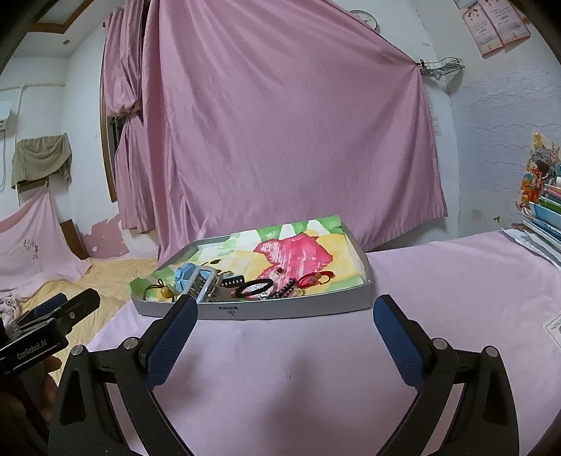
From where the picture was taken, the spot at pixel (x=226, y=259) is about 43.6 cm away.
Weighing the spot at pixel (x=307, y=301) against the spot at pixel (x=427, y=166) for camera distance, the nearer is the spot at pixel (x=307, y=301).
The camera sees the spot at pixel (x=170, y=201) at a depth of 105.0 cm.
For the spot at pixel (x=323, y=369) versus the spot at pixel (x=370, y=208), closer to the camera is the spot at pixel (x=323, y=369).
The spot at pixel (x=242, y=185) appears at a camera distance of 106.7 cm.
